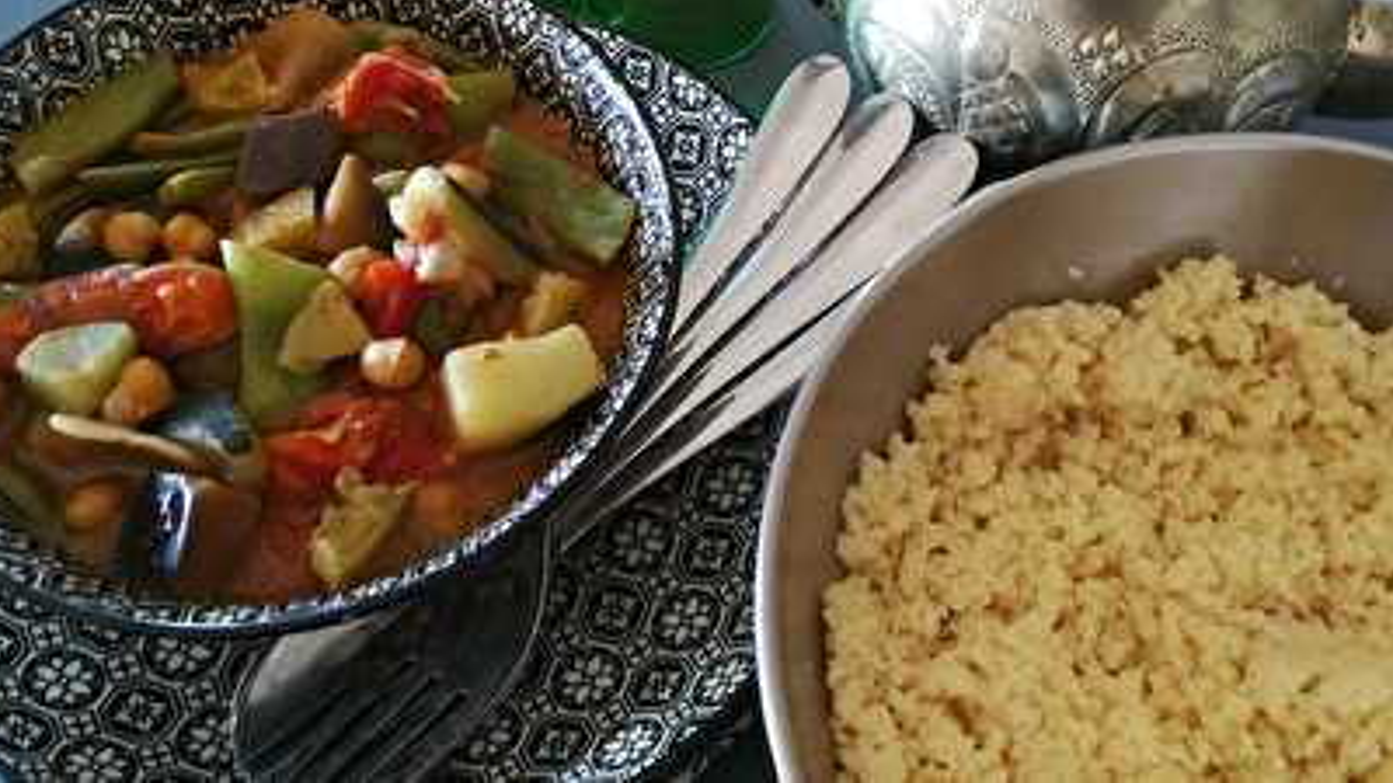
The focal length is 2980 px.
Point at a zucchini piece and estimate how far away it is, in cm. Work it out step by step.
Position in the image: (266, 328)
Opposite edges: (262, 248), (273, 426)
Size in the image = sqrt((273 - 262)**2 + (426 - 248)**2) = 178 px
Real size ~ 3.4 cm
Depth = focal length * real size / size in the image = 2980 * 3.4 / 178 = 56.9 cm
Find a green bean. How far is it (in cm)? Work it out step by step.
Position in the image: (144, 175)
Opposite edges: (85, 186), (235, 158)
Size in the image = sqrt((235 - 85)**2 + (186 - 158)**2) = 153 px
Real size ~ 3.0 cm
Depth = focal length * real size / size in the image = 2980 * 3.0 / 153 = 58.4 cm
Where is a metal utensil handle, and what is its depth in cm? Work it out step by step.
Position in the image: (788, 318)
Opposite edges: (562, 534), (969, 144)
Size in the image = sqrt((969 - 562)**2 + (534 - 144)**2) = 564 px
Real size ~ 11.4 cm
Depth = focal length * real size / size in the image = 2980 * 11.4 / 564 = 60.2 cm
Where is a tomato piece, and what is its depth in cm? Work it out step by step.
Position in the image: (144, 304)
Opposite edges: (26, 301), (235, 307)
Size in the image = sqrt((235 - 26)**2 + (307 - 301)**2) = 209 px
Real size ~ 4.0 cm
Depth = focal length * real size / size in the image = 2980 * 4.0 / 209 = 57.0 cm
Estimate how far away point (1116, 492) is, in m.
0.567
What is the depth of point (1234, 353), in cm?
58.7
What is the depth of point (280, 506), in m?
0.556
